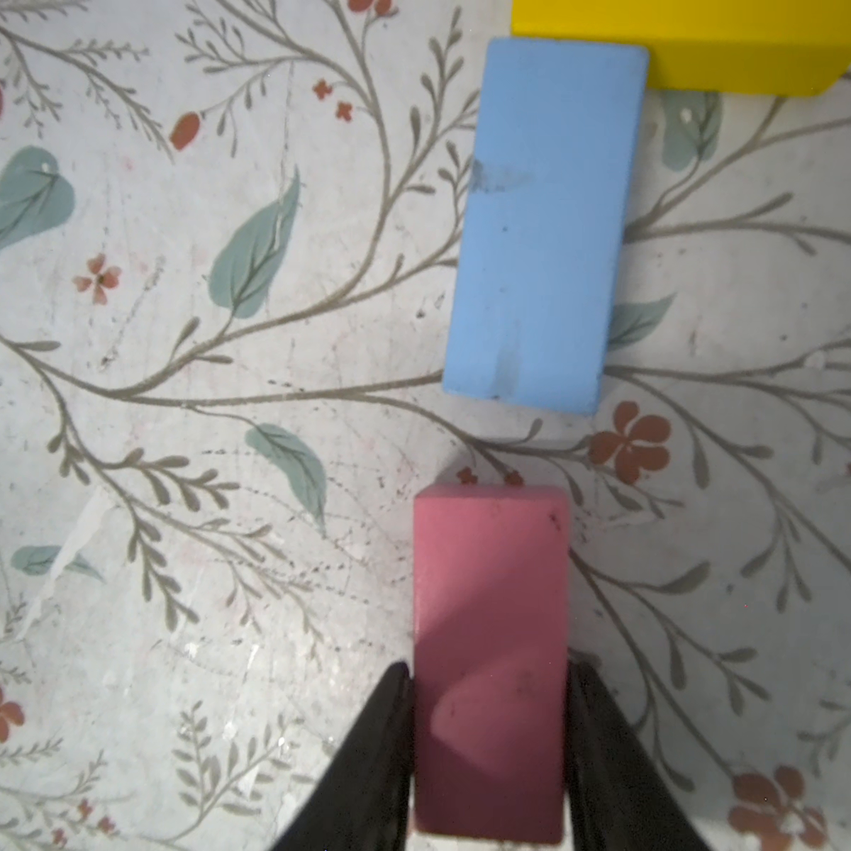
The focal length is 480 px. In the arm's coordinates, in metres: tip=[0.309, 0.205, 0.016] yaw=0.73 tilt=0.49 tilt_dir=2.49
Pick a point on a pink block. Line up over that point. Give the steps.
Pink block: at (491, 662)
Going straight down, the gripper lands at: (497, 689)
Offset right in the image ≈ 0.000 m
Offset up in the image ≈ 0.008 m
Image right, in the arm's axes = (cos(yaw), sin(yaw)) = (cos(0.73), sin(0.73)) = (0.745, 0.667)
Image up, in the arm's axes = (-sin(yaw), cos(yaw)) = (-0.667, 0.745)
Move = offset right × image right + offset up × image up = 0.000 × (0.745, 0.667) + 0.008 × (-0.667, 0.745) = (-0.005, 0.006) m
Goal = tip + move = (0.309, 0.205) + (-0.005, 0.006) = (0.304, 0.211) m
Distance to move = √((-0.005)² + 0.006²) = 0.008 m
Lined up before the move (within 0.02 m)? 0.008 < 0.02, so yes
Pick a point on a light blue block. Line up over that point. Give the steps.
Light blue block: at (547, 221)
Going straight down, the gripper lands at: (497, 689)
Offset right in the image ≈ 0.010 m
Offset up in the image ≈ 0.083 m
Image right, in the arm's axes = (cos(yaw), sin(yaw)) = (cos(0.73), sin(0.73)) = (0.745, 0.667)
Image up, in the arm's axes = (-sin(yaw), cos(yaw)) = (-0.667, 0.745)
Move = offset right × image right + offset up × image up = 0.010 × (0.745, 0.667) + 0.083 × (-0.667, 0.745) = (-0.048, 0.069) m
Goal = tip + move = (0.309, 0.205) + (-0.048, 0.069) = (0.261, 0.274) m
Distance to move = √((-0.048)² + 0.069²) = 0.084 m
Lined up before the move (within 0.02 m)? 0.084 ≥ 0.02, so no
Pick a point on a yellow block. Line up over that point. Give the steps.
Yellow block: at (690, 45)
Going straight down, the gripper lands at: (497, 689)
Offset right in the image ≈ 0.034 m
Offset up in the image ≈ 0.111 m
Image right, in the arm's axes = (cos(yaw), sin(yaw)) = (cos(0.73), sin(0.73)) = (0.745, 0.667)
Image up, in the arm's axes = (-sin(yaw), cos(yaw)) = (-0.667, 0.745)
Move = offset right × image right + offset up × image up = 0.034 × (0.745, 0.667) + 0.111 × (-0.667, 0.745) = (-0.049, 0.105) m
Goal = tip + move = (0.309, 0.205) + (-0.049, 0.105) = (0.260, 0.310) m
Distance to move = √((-0.049)² + 0.105²) = 0.116 m
Lined up before the move (within 0.02 m)? 0.116 ≥ 0.02, so no
